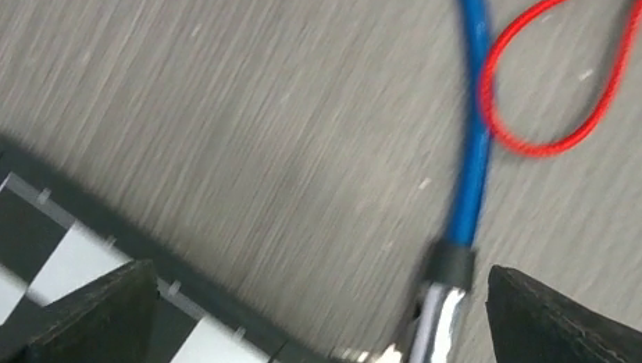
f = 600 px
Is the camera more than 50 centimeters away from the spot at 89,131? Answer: No
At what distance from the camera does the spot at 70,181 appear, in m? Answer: 0.270
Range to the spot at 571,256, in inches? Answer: 11.5
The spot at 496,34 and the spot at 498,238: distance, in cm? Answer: 9.9
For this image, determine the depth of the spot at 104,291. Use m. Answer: 0.121
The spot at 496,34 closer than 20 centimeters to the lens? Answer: No
